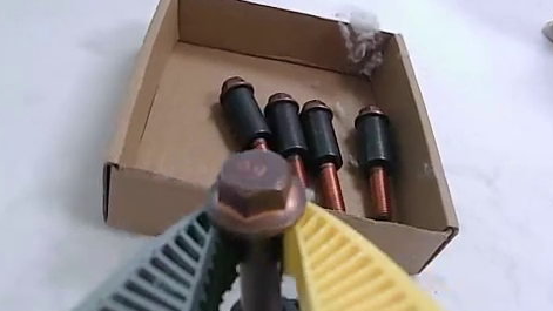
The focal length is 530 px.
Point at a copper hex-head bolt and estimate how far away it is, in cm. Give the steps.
Position in the image: (372, 123)
Opposite edges: (360, 164), (392, 161)
Apparent size = √((392 - 360)² + (164 - 161)²) = 32 px
Physical size ≈ 1.9 cm
Distance = focal length × physical size / apparent size = 530 × 1.9 / 32 = 31.5 cm
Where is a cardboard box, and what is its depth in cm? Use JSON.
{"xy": [204, 39], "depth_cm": 37.3}
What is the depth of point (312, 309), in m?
0.09
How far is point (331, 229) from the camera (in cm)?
11.1
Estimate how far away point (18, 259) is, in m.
0.22
